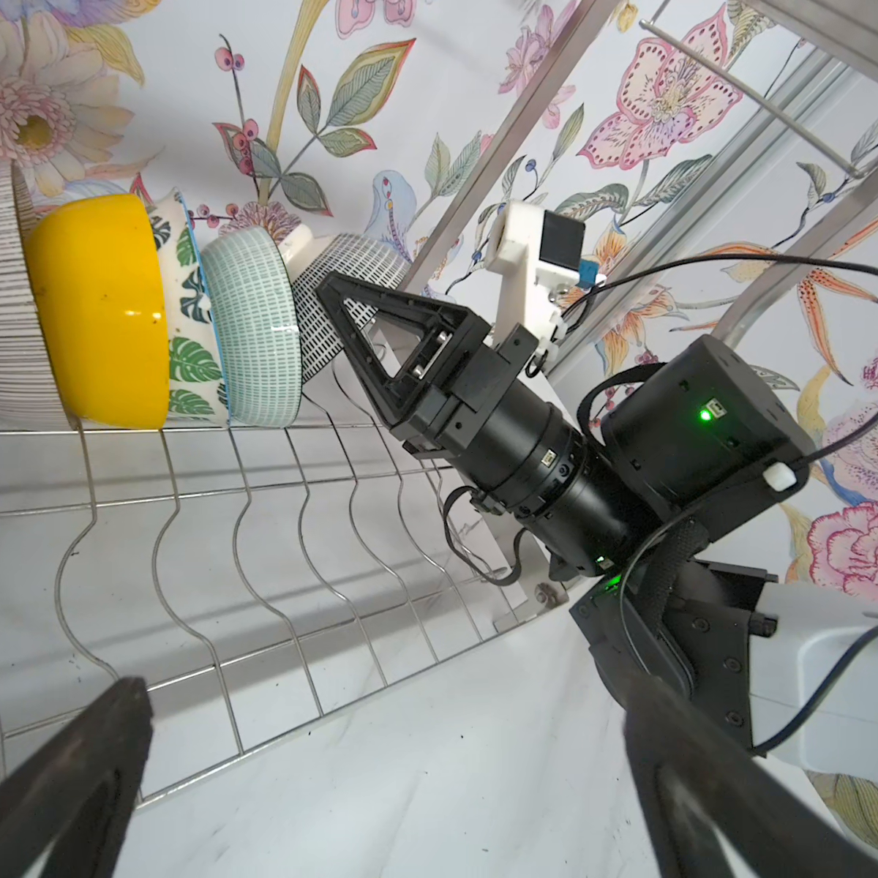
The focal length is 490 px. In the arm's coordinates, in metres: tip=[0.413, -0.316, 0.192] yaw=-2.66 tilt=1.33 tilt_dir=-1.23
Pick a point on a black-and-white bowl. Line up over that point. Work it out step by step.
Black-and-white bowl: at (316, 315)
Where the gripper would land: (167, 859)
Gap right in the image: about -0.018 m (measured parallel to the ground, though from here the point appears right of the landing spot)
Gap up in the image: about 0.186 m
Image right, in the arm's axes = (cos(yaw), sin(yaw)) = (cos(-2.66), sin(-2.66)) = (-0.886, -0.463)
Image up, in the arm's axes = (-sin(yaw), cos(yaw)) = (0.463, -0.886)
Move = gap right * image right + gap up * image up = -0.018 * (-0.886, -0.463) + 0.186 * (0.463, -0.886) = (0.102, -0.156) m
New position = tip + move = (0.413, -0.316) + (0.102, -0.156) = (0.515, -0.472) m
Length of the move = sqrt(0.102^2 + (-0.156)^2) = 0.186 m
Lined up to begin with (within 0.02 m)? 0.186 >= 0.02, so no
